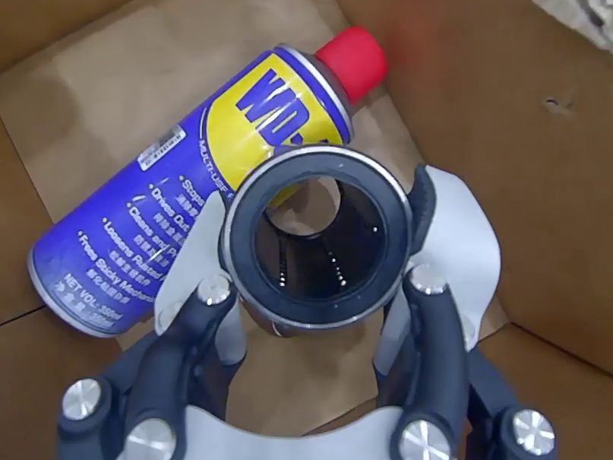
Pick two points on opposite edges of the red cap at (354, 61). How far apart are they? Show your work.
True size ≈ 3.3 cm
Edge pixels: (336, 36), (375, 88)
Size in pixels = √((375 − 336)² + (88 − 36)²) = 65 px
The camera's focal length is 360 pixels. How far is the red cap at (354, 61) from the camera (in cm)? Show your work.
Distance = focal length × true size ÷ size in pixels = 360 × 3.3 ÷ 65 = 18.3 cm
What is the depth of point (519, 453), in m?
0.063
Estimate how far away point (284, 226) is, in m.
0.219
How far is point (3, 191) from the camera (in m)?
0.191
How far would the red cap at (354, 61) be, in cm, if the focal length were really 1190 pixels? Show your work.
Distance = focal length × true size ÷ size in pixels = 1190 × 3.3 ÷ 65 = 60.4 cm
